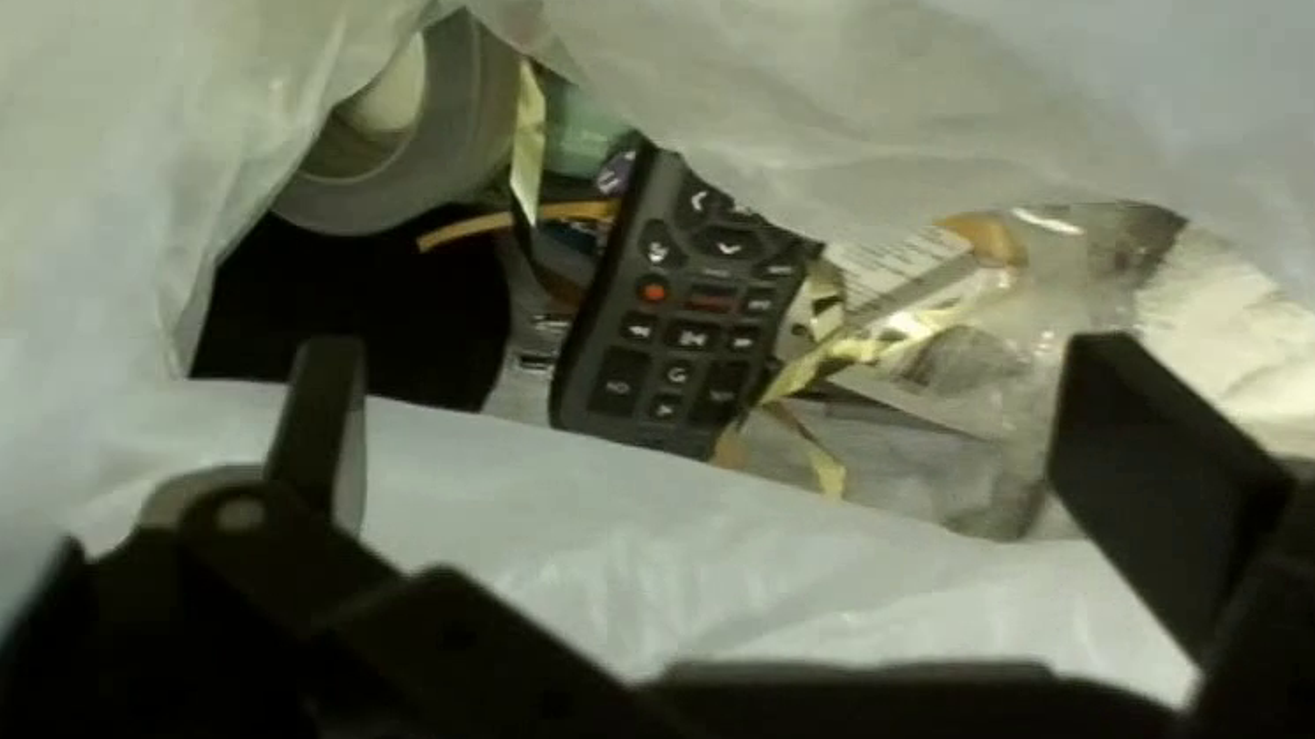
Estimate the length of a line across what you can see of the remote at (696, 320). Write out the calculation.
Physical size ≈ 4.8 cm
Opposite edges: (591, 280), (776, 351)
Size in pixels = sqrt((776 - 591)^2 + (351 - 280)^2) = 198 px
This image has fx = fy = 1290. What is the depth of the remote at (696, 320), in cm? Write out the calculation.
Depth = focal length * physical size / size in pixels = 1290 * 4.8 / 198 = 31.3 cm
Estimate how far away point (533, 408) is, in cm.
34.5
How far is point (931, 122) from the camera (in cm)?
20.9
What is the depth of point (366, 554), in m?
0.11
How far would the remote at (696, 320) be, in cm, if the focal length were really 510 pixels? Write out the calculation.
Depth = focal length * physical size / size in pixels = 510 * 4.8 / 198 = 12.4 cm
